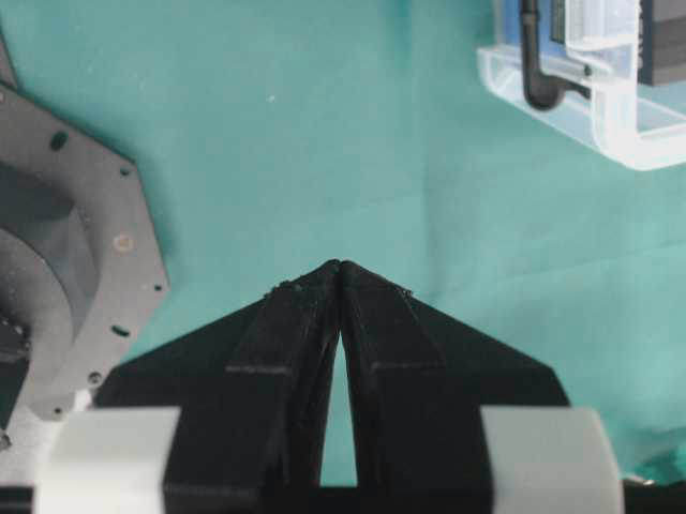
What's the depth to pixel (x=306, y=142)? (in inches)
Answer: 17.1 inches from the camera.
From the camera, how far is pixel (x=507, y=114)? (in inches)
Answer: Around 17.9 inches.
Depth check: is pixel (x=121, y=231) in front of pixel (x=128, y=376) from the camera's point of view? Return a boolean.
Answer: False
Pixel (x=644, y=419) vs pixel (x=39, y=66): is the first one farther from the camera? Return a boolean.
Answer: True
